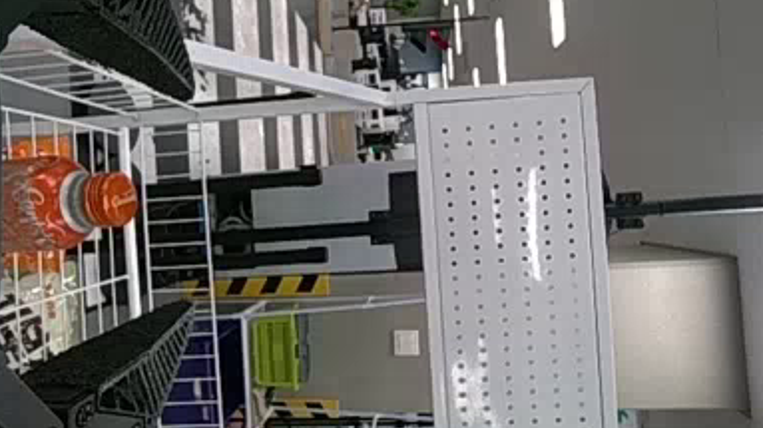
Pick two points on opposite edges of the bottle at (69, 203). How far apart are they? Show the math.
Real span ≈ 5.8 cm
Endpoints: (69, 160), (69, 247)
Apparent span = 247 − 160 = 87 px
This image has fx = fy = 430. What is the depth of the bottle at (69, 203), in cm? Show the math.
Depth = focal length × real span ÷ apparent span = 430 × 5.8 ÷ 87 = 28.7 cm
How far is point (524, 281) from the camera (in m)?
0.457
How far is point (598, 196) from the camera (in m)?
0.449
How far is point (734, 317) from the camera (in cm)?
192.2
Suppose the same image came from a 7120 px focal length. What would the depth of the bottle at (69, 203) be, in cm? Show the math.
Depth = focal length × real span ÷ apparent span = 7120 × 5.8 ÷ 87 = 474.7 cm
